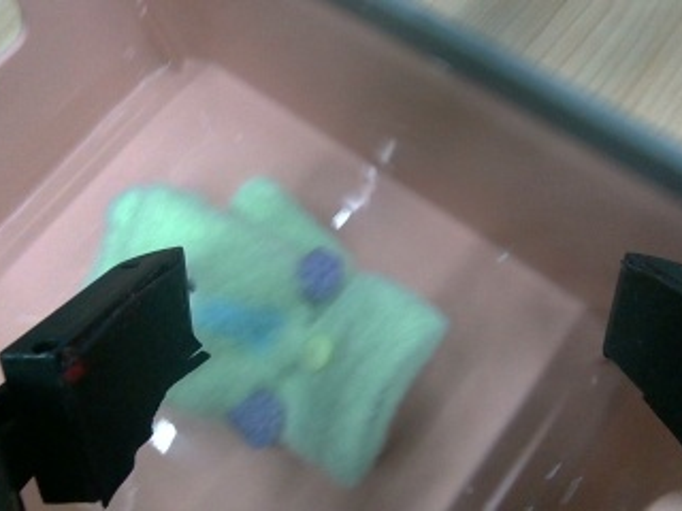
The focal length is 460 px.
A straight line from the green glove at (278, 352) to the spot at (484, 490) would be 0.087 metres long.
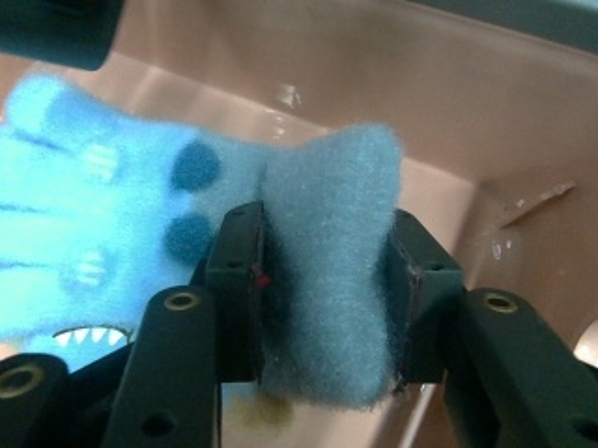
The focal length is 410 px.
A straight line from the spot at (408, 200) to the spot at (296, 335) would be 0.104 metres long.
